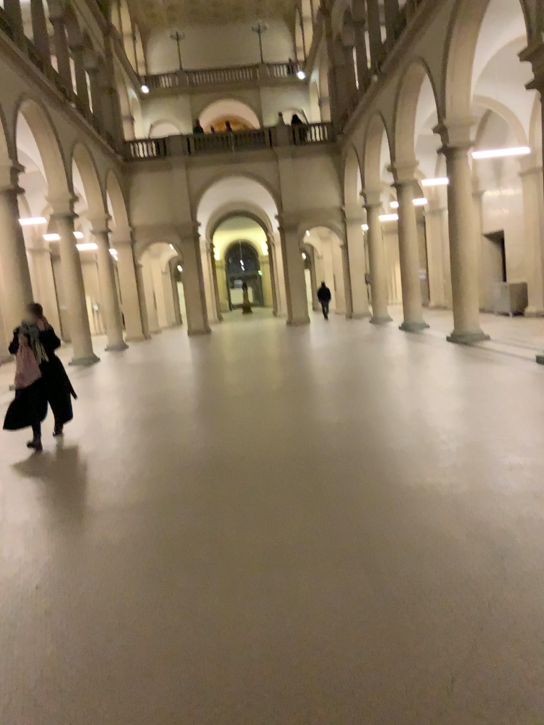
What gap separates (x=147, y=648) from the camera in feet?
9.10

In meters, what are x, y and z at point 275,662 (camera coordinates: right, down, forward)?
(0.02, 1.32, 2.57)

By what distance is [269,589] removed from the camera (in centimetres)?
321

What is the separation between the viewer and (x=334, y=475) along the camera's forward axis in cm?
497

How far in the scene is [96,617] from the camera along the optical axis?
122 inches

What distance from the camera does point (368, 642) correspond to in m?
2.66

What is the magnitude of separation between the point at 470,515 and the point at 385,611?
4.26 feet

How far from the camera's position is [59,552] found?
13.0ft

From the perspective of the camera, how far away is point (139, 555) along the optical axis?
3797 mm

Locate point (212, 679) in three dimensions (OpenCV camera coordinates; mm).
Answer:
(-242, 1353, 2504)

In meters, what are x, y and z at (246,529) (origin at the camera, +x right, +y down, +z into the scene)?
(-0.16, 1.17, 4.04)

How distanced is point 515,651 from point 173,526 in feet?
7.92

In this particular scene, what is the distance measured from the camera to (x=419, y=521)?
391 centimetres

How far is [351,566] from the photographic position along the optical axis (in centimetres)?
338
